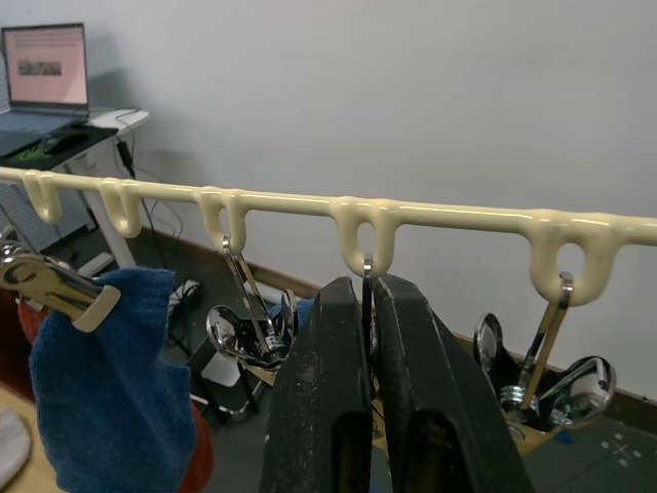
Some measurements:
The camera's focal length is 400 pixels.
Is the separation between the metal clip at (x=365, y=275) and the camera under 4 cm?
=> No
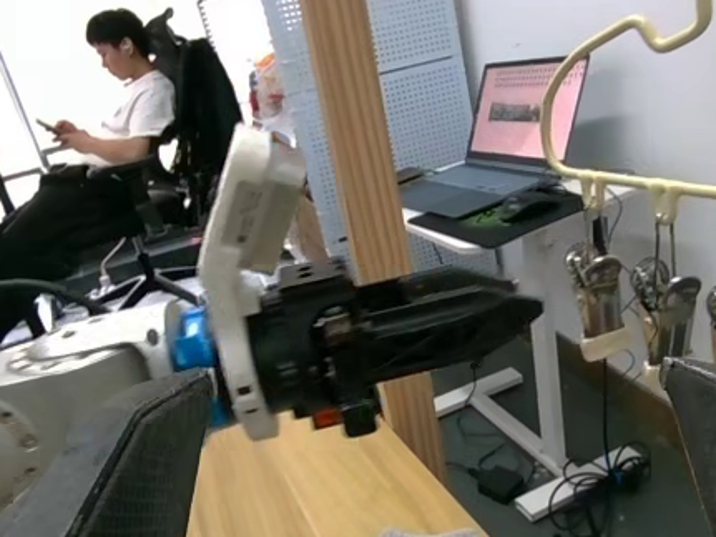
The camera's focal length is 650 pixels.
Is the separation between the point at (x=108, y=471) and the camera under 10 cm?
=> Yes
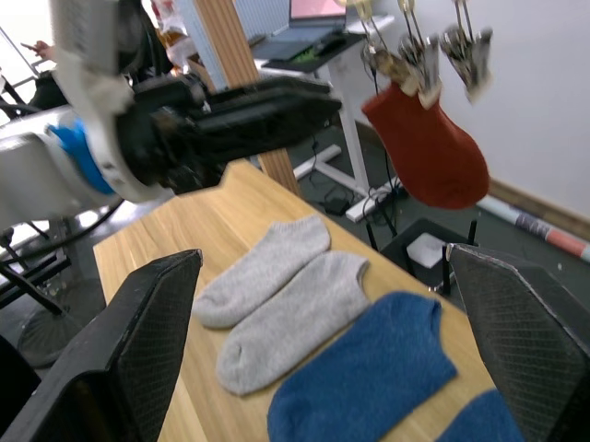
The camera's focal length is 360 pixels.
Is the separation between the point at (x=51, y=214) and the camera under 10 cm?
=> No
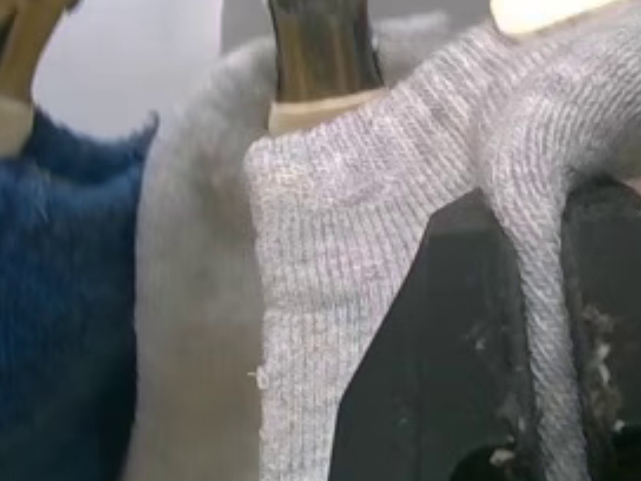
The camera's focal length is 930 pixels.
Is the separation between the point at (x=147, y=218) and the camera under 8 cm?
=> No
